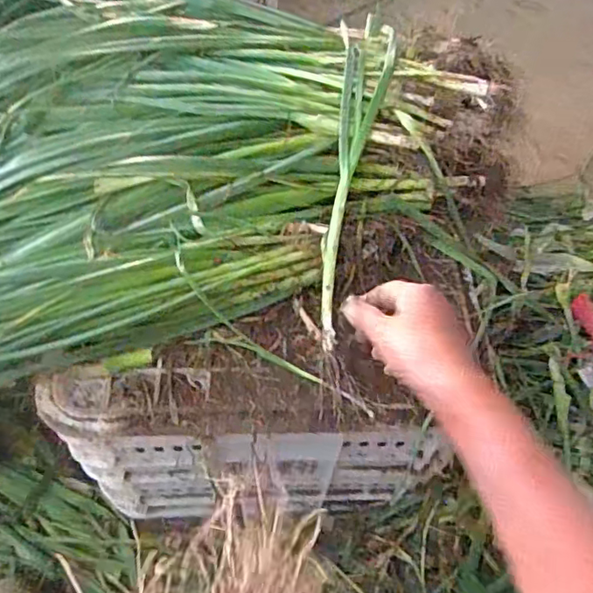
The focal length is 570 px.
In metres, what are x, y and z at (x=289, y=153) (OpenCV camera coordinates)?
(-0.006, -0.139, 0.562)

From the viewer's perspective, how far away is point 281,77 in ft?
1.937

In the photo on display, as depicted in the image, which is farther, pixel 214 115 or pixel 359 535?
pixel 359 535

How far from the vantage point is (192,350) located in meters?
0.524

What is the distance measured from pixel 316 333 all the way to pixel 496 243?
16.10 inches

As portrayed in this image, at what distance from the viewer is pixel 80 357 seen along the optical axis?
511mm

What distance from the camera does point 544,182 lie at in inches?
42.26

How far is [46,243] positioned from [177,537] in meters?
0.399

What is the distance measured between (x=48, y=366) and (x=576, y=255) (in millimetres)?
646

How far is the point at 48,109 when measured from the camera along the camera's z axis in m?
0.622

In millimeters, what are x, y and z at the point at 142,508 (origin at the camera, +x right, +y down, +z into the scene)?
(-194, 267, 712)

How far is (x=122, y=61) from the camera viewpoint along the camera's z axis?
0.618 metres

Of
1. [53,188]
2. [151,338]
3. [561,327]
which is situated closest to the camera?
[151,338]

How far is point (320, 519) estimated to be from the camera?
709 mm

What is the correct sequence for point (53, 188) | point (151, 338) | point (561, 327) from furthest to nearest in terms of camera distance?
point (561, 327) → point (53, 188) → point (151, 338)

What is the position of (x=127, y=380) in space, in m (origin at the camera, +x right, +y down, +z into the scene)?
(-0.151, 0.075, 0.509)

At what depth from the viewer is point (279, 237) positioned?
1.778ft

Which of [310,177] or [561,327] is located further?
[561,327]

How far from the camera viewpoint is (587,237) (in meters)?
0.765

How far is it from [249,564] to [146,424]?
0.314 metres

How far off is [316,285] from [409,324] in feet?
0.536

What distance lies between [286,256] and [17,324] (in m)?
0.245

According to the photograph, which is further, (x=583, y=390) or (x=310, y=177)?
(x=583, y=390)
